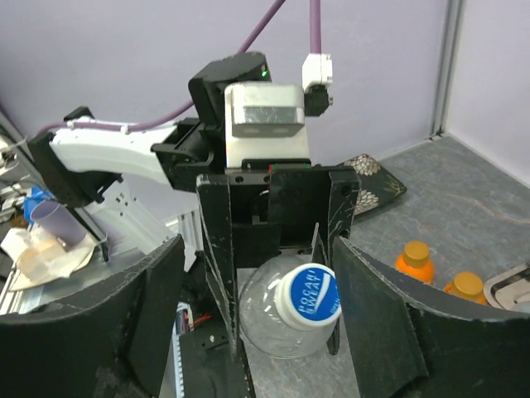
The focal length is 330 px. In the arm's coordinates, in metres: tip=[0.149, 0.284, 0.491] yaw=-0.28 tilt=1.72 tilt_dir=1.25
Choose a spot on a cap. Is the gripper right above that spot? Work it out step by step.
Cap: at (306, 296)
Going straight down, the gripper lands at: (275, 291)
Error right in the image ≈ 0.017 m
Error up in the image ≈ -0.014 m
Image right, in the arm's axes = (cos(yaw), sin(yaw)) = (cos(-0.28), sin(-0.28)) = (0.961, -0.276)
Image up, in the arm's axes = (-sin(yaw), cos(yaw)) = (0.276, 0.961)
Move = error right × image right + error up × image up = 0.017 × (0.961, -0.276) + (-0.014) × (0.276, 0.961) = (0.012, -0.018) m
New position = tip + move = (0.149, 0.284) + (0.012, -0.018) = (0.161, 0.266) m
Distance to move = √(0.012² + (-0.018)²) = 0.022 m
Lined up (within 0.02 m)? 0.022 ≥ 0.02, so no
